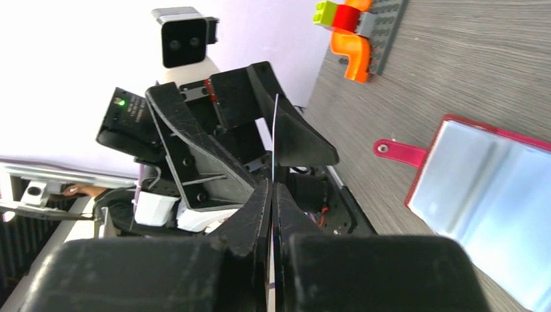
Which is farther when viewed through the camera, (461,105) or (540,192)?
(461,105)

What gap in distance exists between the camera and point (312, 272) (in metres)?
0.031

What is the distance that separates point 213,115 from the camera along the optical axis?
0.256m

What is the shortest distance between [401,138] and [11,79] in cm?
75.8

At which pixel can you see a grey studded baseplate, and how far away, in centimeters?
[387,24], 39.0 centimeters

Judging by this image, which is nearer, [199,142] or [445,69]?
[199,142]

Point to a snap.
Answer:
[383,148]

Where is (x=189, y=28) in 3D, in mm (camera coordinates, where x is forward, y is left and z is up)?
(232, 70, 103)

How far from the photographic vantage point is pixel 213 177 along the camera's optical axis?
20.4 cm

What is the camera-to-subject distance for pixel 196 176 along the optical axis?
222mm

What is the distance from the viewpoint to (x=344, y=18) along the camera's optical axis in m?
0.414

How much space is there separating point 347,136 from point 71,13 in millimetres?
578

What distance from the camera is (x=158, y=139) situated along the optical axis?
29.7 centimetres

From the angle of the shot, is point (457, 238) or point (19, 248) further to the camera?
point (19, 248)

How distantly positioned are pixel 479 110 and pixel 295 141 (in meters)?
0.164

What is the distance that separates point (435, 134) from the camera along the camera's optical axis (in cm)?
28.8

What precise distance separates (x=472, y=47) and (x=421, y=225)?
0.582 feet

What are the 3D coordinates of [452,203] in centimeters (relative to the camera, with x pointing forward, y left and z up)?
(25.0, -15.5, -4.2)

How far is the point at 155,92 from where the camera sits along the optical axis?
0.211 m
